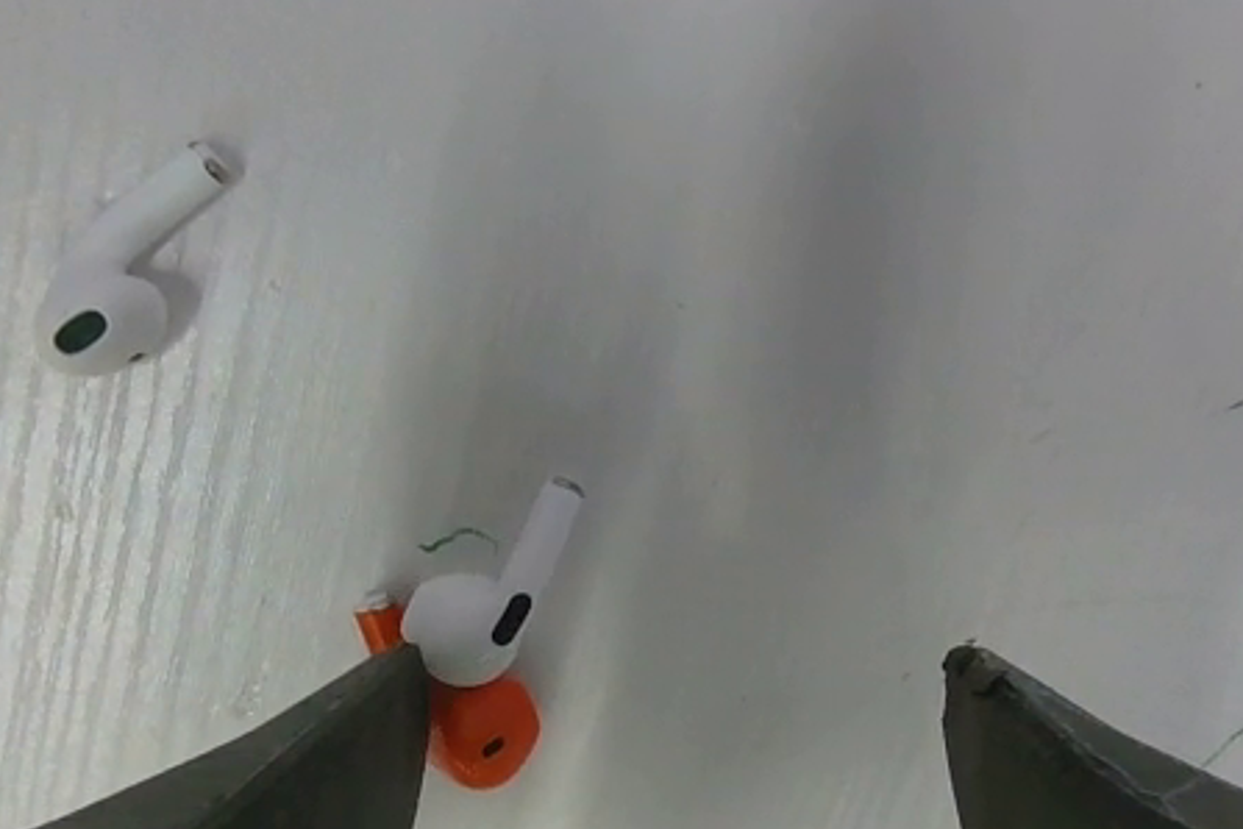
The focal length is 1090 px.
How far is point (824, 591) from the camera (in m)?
0.167
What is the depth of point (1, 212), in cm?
13.5
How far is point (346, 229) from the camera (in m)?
0.143
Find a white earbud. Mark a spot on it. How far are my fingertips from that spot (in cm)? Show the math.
Where the fingertips would meet: pixel (684, 669), depth ≈ 14.9 cm
White earbud: pixel (101, 321), depth ≈ 12.7 cm
Ahead = object depth - fingertip depth = 12.7 - 14.9 = -2.2 cm
Right of the fingertips ≈ -6.8 cm
Down from the fingertips ≈ -4.3 cm
Straight-line distance = √(ahead² + right² + down²) = √((-2.2)² + (-6.8)² + (-4.3)²) = 8.3 cm
